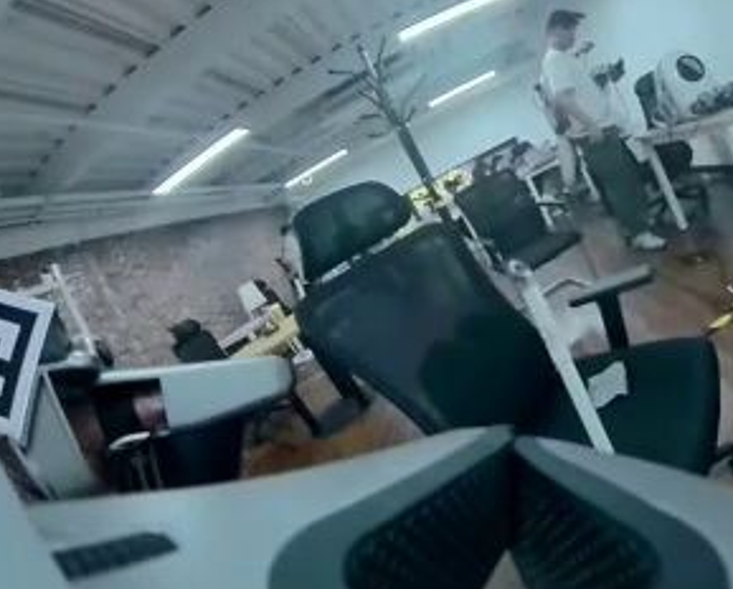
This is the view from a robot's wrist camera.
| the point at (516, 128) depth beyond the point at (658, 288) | 3.11 m |
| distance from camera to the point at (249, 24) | 2.52 m |
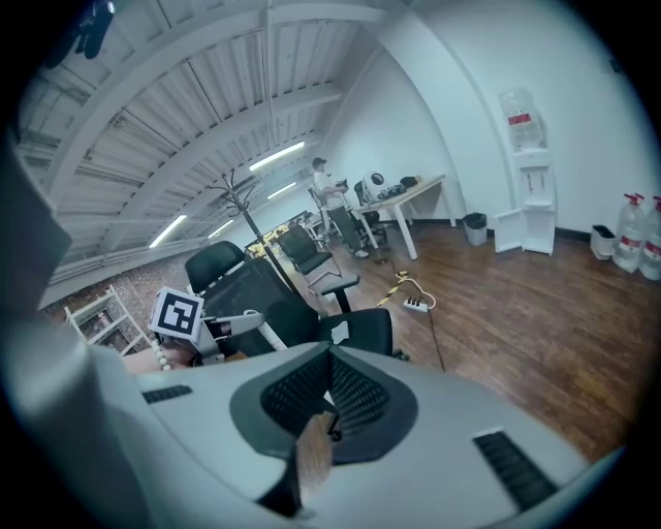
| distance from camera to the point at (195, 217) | 3.59 m |
